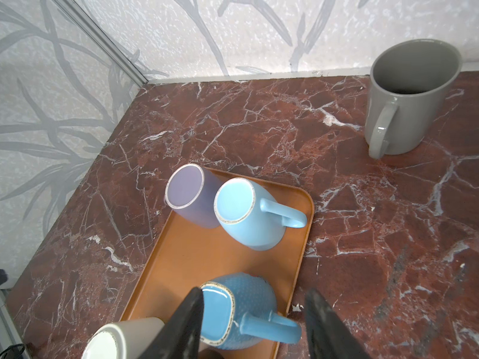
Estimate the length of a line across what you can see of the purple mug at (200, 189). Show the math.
Physical size ≈ 7.9 cm
Edges: (186, 218), (209, 171)
Apparent size = √((209 − 186)² + (218 − 171)²) = 52 px
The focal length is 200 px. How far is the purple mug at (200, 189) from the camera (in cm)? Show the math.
Distance = focal length × physical size ÷ apparent size = 200 × 7.9 ÷ 52 = 30.4 cm
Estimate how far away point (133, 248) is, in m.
0.428
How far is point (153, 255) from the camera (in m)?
0.388
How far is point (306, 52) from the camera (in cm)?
43.4
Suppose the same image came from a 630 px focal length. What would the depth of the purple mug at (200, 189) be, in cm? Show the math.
Distance = focal length × physical size ÷ apparent size = 630 × 7.9 ÷ 52 = 95.7 cm
